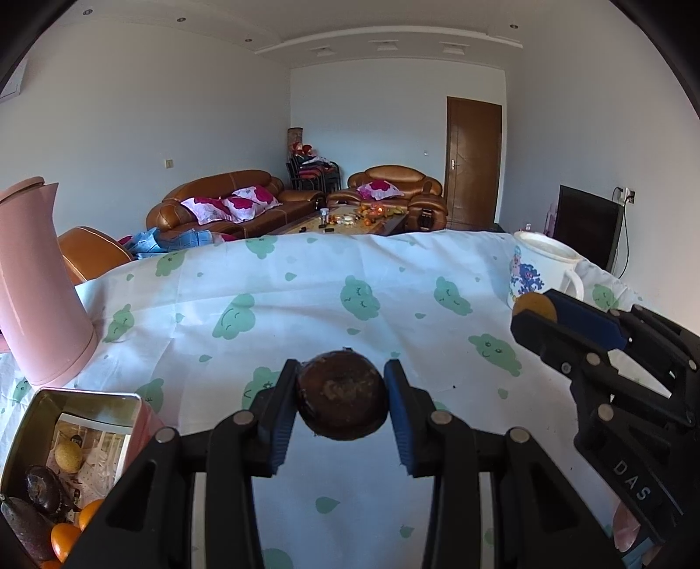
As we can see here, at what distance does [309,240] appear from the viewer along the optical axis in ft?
1.128

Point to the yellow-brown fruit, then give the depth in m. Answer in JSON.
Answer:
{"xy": [532, 304], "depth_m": 0.111}

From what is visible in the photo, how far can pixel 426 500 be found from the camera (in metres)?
0.122

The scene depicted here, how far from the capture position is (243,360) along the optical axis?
0.764 ft

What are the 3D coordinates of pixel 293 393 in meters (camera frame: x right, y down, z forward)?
(-0.019, 0.036, 0.098)

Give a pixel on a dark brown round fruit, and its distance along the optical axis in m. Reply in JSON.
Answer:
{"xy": [342, 401], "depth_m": 0.095}

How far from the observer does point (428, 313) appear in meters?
0.303

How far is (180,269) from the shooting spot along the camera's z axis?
305 mm

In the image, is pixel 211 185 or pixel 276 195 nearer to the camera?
pixel 211 185

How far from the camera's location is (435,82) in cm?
291.6

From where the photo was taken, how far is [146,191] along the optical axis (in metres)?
1.915

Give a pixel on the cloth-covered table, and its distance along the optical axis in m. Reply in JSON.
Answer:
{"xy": [306, 306], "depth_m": 0.305}

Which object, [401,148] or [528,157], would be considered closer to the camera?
[528,157]

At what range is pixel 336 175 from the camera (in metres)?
3.945

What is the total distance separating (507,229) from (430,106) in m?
2.218

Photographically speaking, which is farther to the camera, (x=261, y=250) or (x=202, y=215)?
(x=202, y=215)

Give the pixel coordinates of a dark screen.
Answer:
[587,226]

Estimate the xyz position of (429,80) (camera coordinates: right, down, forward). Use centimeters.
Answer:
(134.2, -336.6, 291.7)

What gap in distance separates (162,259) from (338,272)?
0.819 ft

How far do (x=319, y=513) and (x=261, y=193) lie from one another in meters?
3.147

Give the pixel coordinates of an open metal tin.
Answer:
[66, 460]

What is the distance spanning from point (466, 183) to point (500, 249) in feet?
13.179
